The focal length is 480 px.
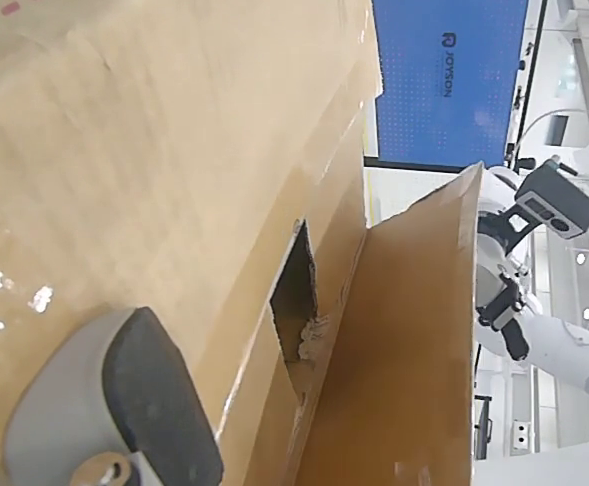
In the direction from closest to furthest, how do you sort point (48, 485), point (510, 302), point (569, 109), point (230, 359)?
1. point (48, 485)
2. point (230, 359)
3. point (510, 302)
4. point (569, 109)

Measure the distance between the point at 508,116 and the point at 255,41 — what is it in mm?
3323

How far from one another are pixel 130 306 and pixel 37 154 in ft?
0.118

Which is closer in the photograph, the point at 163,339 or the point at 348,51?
the point at 163,339

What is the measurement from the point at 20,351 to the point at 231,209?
7.8 cm

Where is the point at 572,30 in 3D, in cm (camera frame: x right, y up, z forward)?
(397.6, 314.2, 674.3)

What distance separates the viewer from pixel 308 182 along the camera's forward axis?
22.5cm

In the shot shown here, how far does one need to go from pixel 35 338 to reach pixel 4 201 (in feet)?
0.073

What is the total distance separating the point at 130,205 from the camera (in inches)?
4.33

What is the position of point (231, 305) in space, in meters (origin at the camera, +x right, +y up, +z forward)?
(-0.019, -0.020, 0.156)

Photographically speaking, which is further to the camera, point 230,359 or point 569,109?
point 569,109

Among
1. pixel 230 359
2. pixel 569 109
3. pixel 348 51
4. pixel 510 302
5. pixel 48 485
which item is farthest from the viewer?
pixel 569 109

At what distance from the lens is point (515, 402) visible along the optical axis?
4.583 metres

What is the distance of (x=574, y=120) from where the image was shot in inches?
253.97

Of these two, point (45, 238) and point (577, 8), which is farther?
point (577, 8)

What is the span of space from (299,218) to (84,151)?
0.123 metres

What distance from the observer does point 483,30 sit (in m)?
2.788

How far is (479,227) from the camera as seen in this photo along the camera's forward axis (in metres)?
0.479

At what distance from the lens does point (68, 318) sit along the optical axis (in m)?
0.094

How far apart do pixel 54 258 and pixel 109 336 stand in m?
0.016

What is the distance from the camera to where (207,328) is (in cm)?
14.2

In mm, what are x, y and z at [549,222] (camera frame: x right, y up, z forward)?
(227, 23, 405)

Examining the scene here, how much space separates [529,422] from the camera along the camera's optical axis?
4.430 metres
